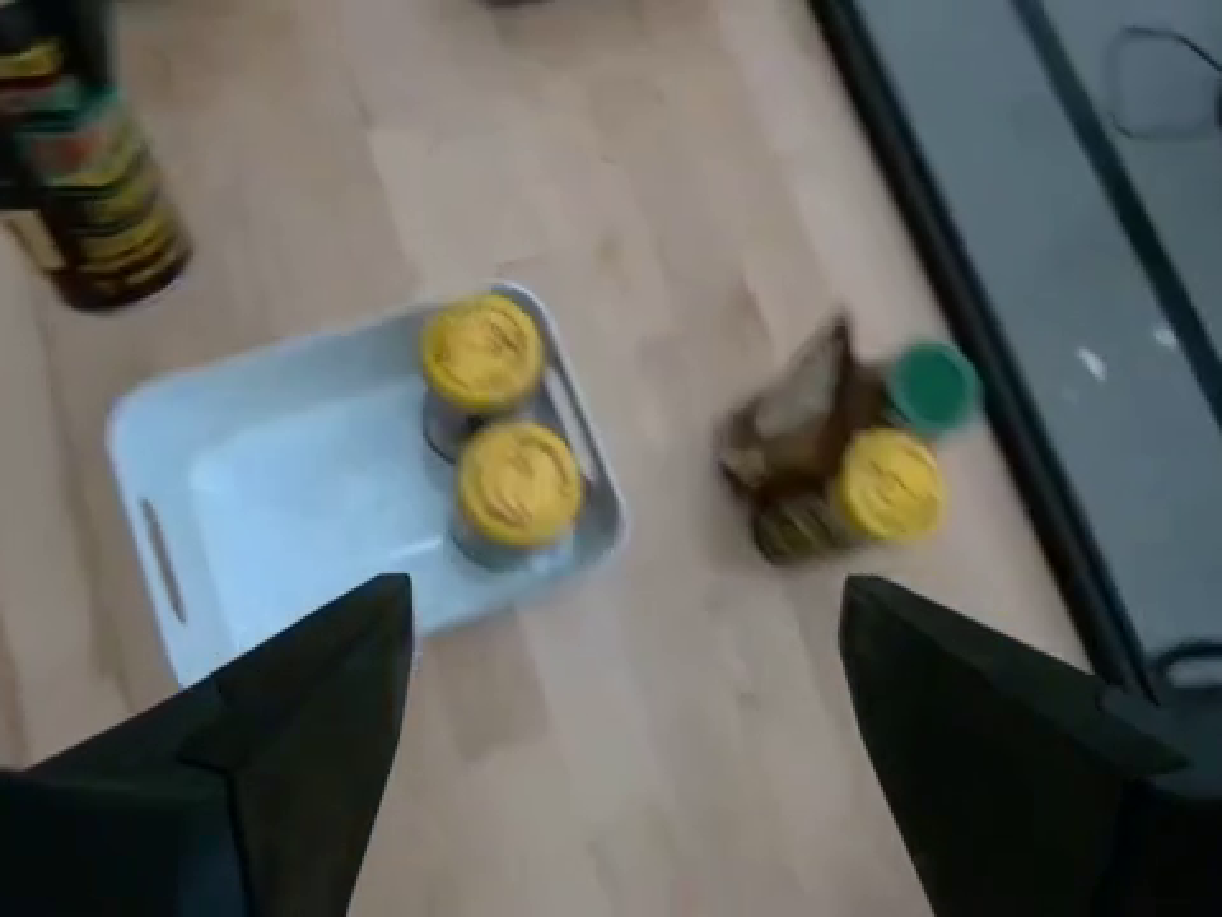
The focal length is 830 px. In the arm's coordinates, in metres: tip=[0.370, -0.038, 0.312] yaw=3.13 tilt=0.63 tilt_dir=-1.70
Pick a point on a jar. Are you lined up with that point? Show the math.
Jar: pixel (882, 500)
Spot straight below the gripper: (514, 665)
Offset right in the image ≈ 0.148 m
Offset up in the image ≈ 0.066 m
Image right, in the arm's axes = (cos(yaw), sin(yaw)) = (cos(3.13), sin(3.13)) = (-1.000, 0.012)
Image up, in the arm's axes = (-sin(yaw), cos(yaw)) = (-0.012, -1.000)
Move = offset right * image right + offset up * image up = 0.148 * (-1.000, 0.012) + 0.066 * (-0.012, -1.000) = (-0.149, -0.064) m
Target = tip + move = (0.370, -0.038) + (-0.149, -0.064) = (0.221, -0.102) m
Distance to move = sqrt((-0.149)^2 + (-0.064)^2) = 0.162 m
Lined up (within 0.02 m)? 0.162 >= 0.02, so no
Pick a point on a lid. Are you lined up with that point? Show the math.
Lid: pixel (520, 469)
Spot straight below the gripper: (514, 665)
Offset right in the image ≈ -0.004 m
Offset up in the image ≈ 0.072 m
Image right, in the arm's axes = (cos(yaw), sin(yaw)) = (cos(3.13), sin(3.13)) = (-1.000, 0.012)
Image up, in the arm's axes = (-sin(yaw), cos(yaw)) = (-0.012, -1.000)
Move = offset right * image right + offset up * image up = -0.004 * (-1.000, 0.012) + 0.072 * (-0.012, -1.000) = (0.003, -0.072) m
Target = tip + move = (0.370, -0.038) + (0.003, -0.072) = (0.373, -0.110) m
Distance to move = sqrt(0.003^2 + (-0.072)^2) = 0.072 m
Lined up (within 0.02 m)? 0.072 >= 0.02, so no
